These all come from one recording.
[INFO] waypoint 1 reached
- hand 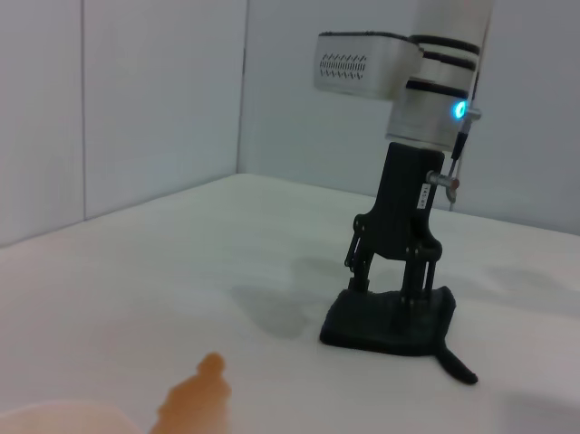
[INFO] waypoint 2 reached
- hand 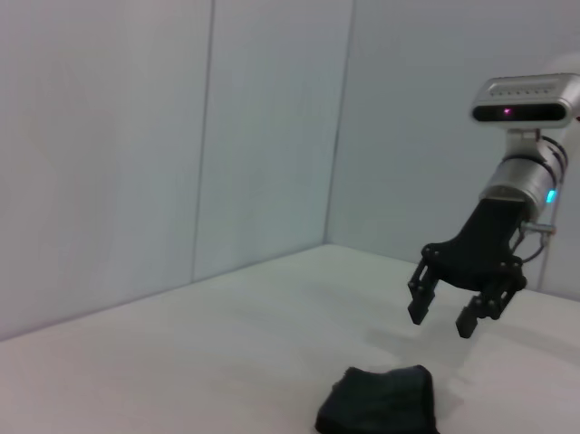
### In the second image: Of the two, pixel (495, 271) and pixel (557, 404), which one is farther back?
pixel (557, 404)

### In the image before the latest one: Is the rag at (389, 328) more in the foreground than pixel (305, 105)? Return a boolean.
true

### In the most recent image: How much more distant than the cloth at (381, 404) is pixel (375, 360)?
11.4 centimeters

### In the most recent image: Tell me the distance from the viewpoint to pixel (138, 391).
47.6 centimeters

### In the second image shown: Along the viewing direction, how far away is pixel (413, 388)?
49.6 centimeters

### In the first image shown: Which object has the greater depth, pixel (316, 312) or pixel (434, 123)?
pixel (316, 312)

